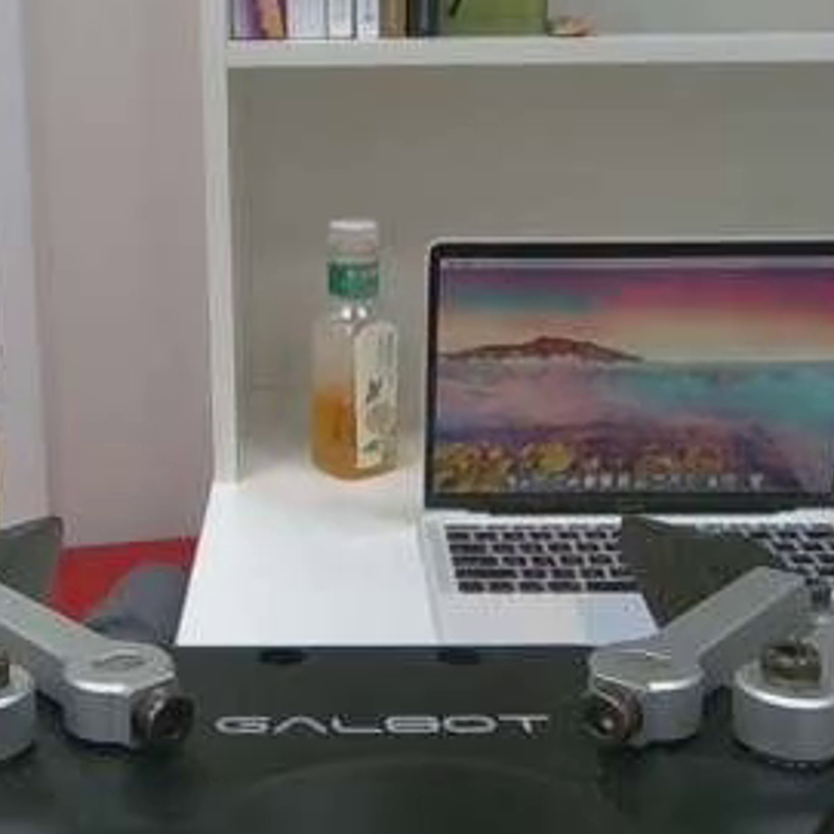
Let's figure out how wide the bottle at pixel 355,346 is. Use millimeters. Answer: 65 mm
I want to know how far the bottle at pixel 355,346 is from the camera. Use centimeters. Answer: 93.6 cm
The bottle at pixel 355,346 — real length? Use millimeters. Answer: 205 mm
